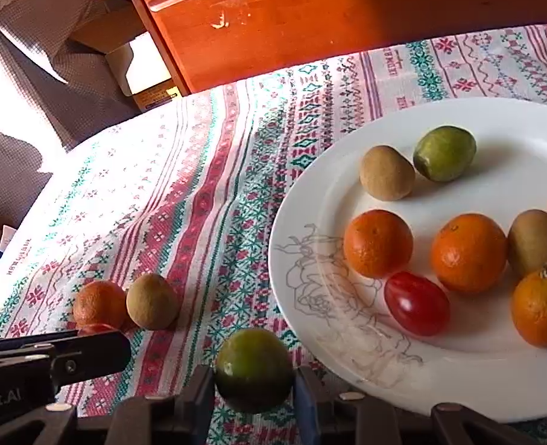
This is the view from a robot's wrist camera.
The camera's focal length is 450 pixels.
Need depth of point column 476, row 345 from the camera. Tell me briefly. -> About 15.3 cm.
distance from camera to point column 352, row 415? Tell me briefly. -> Looks like 9.2 cm.
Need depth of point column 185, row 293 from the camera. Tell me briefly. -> Close to 23.6 cm.
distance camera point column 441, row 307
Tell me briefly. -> 15.7 cm.
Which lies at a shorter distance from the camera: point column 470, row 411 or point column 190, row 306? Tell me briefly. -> Should be point column 470, row 411.
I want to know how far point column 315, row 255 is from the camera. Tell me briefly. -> 21.0 cm, roughly.
